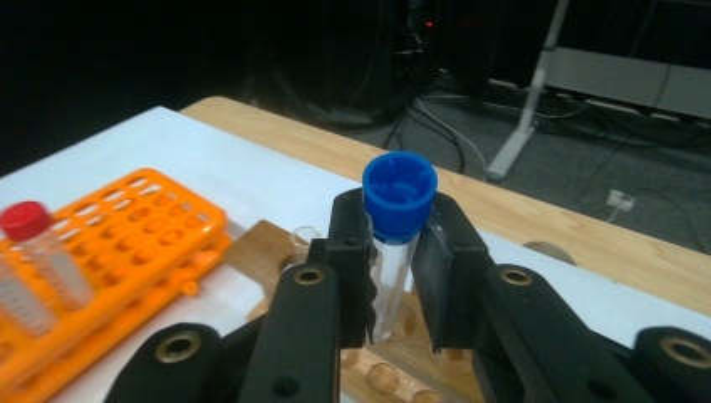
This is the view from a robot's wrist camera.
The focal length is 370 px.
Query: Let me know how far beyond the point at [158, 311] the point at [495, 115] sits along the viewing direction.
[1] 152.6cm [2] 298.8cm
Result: [1]
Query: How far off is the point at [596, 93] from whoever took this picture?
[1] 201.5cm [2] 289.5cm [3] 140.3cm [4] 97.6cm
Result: [3]
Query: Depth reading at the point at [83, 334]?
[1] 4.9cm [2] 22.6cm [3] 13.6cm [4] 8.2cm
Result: [2]
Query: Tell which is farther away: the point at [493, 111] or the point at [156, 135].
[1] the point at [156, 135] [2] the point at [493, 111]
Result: [2]
